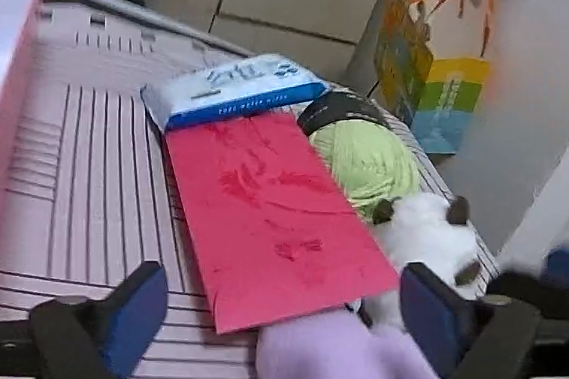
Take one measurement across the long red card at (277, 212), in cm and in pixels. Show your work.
True span ≈ 8.8 cm
Edges: (190, 235), (343, 195)
Span in the image = √((343 - 190)² + (235 - 195)²) = 158 px
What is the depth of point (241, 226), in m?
0.29
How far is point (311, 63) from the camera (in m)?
1.28
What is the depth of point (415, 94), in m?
0.86
